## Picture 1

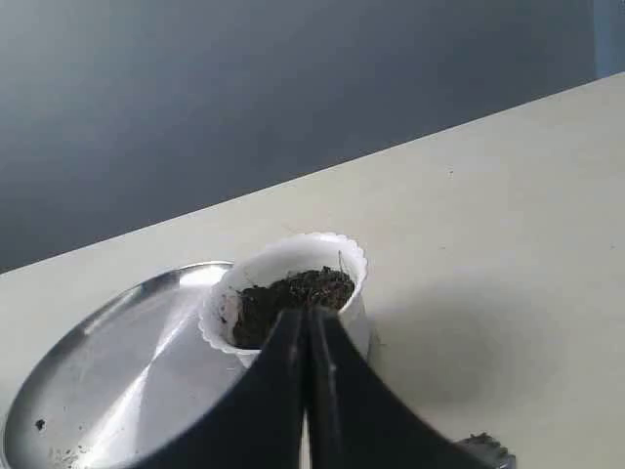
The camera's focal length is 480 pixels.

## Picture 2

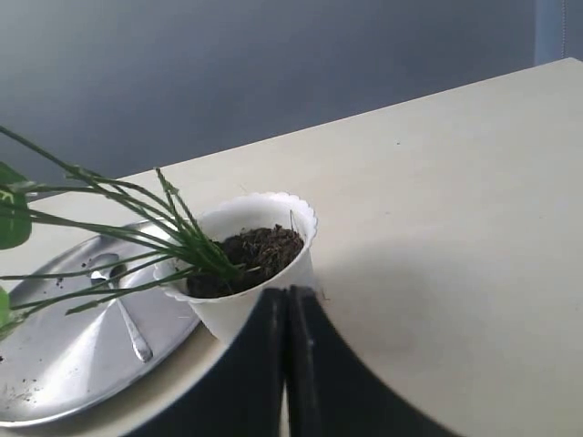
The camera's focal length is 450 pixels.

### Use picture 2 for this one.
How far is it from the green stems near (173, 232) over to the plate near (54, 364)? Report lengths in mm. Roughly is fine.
201 mm

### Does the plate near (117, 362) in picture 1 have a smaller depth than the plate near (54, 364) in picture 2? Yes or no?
no

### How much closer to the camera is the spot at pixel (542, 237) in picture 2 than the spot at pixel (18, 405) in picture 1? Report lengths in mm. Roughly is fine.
79 mm

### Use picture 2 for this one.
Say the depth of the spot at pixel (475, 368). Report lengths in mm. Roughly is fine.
290 mm

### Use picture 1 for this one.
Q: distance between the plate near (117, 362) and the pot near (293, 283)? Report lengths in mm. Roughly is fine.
220 mm

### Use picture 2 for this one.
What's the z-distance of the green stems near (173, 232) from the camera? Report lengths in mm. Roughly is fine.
316 mm

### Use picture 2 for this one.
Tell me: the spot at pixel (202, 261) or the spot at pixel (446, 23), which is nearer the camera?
the spot at pixel (202, 261)

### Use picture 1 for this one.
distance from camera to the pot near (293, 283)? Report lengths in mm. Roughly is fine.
386 mm

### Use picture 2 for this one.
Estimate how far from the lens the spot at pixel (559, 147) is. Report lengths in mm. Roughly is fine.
462 mm

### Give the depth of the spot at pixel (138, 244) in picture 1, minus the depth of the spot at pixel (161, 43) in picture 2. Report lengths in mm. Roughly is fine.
-191 mm

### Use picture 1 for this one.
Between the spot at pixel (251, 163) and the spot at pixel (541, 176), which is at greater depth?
the spot at pixel (251, 163)

